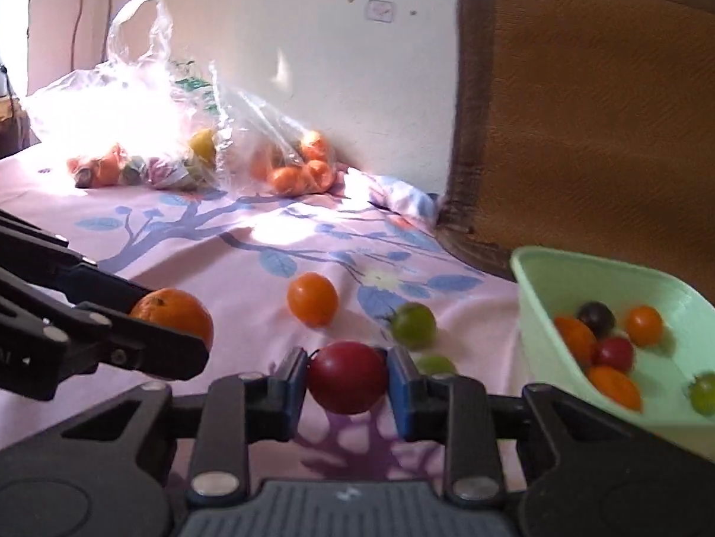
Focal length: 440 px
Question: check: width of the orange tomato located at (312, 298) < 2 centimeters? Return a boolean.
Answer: false

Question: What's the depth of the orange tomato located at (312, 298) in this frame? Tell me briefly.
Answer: Somewhere near 25.6 centimeters.

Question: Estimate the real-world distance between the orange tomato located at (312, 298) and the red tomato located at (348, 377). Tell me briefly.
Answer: About 13.0 centimeters.

